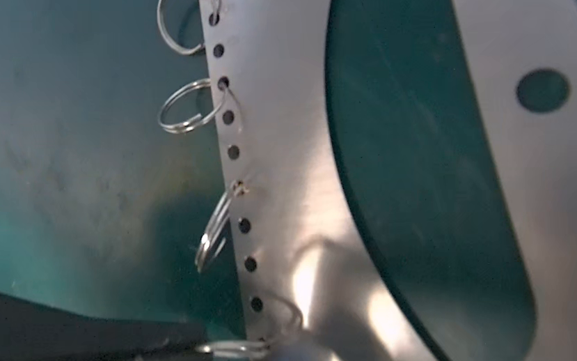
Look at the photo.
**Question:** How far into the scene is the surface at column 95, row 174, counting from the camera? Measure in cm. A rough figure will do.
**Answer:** 17 cm.

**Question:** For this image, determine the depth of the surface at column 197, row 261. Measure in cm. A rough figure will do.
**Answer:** 15 cm.

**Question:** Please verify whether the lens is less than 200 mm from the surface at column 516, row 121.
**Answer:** Yes.

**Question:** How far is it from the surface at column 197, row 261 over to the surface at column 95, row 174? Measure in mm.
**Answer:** 59 mm.

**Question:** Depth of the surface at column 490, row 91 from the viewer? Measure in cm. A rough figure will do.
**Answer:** 11 cm.

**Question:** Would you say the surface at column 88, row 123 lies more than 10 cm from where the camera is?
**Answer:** Yes.

